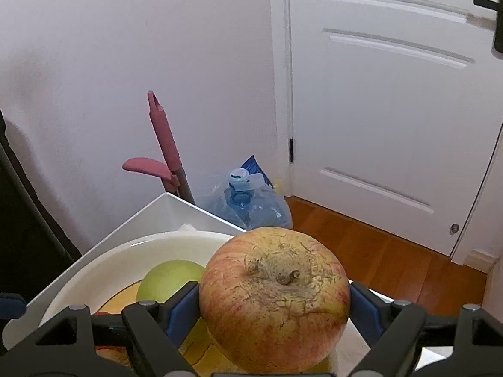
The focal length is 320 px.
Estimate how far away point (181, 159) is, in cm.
91.3
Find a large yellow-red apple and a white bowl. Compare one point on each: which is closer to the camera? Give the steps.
Large yellow-red apple: at (273, 290), depth: about 11.0 cm
White bowl: at (123, 265), depth: about 22.5 cm
Depths: 11.0 < 22.5
Closer to the camera: large yellow-red apple
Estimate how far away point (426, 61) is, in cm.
79.8
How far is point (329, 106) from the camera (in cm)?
109.7
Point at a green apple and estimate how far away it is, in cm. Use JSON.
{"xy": [166, 277], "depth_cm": 18.0}
